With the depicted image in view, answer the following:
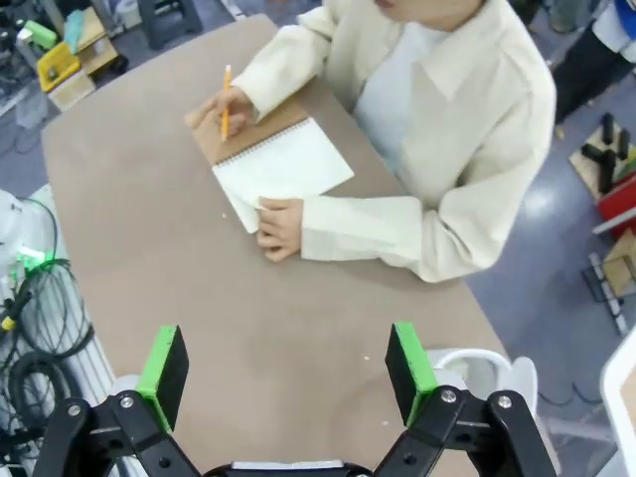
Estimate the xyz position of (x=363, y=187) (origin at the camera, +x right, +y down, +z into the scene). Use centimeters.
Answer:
(7.8, -10.2, 61.7)

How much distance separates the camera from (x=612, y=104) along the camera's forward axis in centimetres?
190.9

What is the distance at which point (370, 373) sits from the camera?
0.537m

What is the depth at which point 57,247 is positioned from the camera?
0.685 m

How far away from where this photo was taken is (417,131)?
54.4 cm

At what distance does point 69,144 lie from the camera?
24.04 inches

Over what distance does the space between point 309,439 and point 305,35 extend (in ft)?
2.338

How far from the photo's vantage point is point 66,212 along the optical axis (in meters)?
0.574

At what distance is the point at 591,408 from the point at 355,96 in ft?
6.316

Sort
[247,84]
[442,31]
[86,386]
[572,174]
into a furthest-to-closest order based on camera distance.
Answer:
1. [572,174]
2. [86,386]
3. [247,84]
4. [442,31]

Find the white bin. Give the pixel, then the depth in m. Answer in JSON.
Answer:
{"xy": [476, 372], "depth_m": 0.486}

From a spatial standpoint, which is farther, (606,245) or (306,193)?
(606,245)

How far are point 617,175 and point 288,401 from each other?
2.318 meters

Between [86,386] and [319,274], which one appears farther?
[86,386]

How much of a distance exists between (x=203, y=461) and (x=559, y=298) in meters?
1.727

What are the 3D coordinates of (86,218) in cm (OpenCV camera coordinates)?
(-43.1, -5.3, 57.5)

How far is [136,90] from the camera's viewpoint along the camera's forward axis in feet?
2.137

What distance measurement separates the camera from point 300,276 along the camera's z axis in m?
0.571
